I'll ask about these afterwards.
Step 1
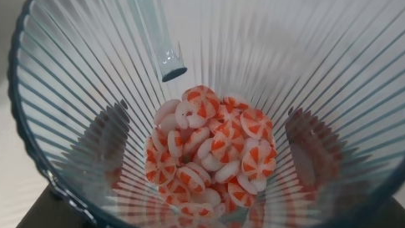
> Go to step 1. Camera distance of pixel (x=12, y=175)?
156 mm
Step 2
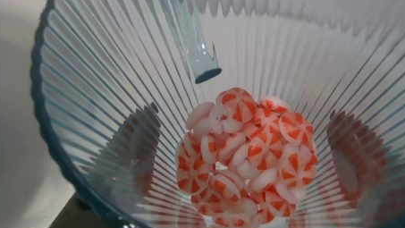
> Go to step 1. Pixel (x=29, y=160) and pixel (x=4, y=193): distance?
23 mm
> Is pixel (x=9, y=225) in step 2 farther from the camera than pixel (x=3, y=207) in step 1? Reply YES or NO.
YES
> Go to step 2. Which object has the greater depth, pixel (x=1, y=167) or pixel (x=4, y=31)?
pixel (x=4, y=31)
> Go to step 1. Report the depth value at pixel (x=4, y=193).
152 mm
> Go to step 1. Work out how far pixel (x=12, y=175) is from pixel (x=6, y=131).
32 mm
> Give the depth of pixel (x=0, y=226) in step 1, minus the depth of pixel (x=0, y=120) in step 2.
-99 mm
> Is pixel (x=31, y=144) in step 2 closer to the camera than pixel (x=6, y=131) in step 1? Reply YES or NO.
NO
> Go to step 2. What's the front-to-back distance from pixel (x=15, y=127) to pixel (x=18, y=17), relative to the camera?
46 mm
